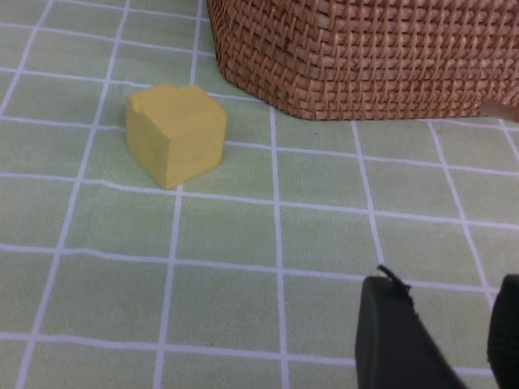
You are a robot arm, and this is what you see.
1. How much distance separates the camera from the yellow cube at pixel (175,132)? Roughly is fine.
25 cm
2. the yellow cube at pixel (175,132) how wide
Roughly is fine.
5 cm
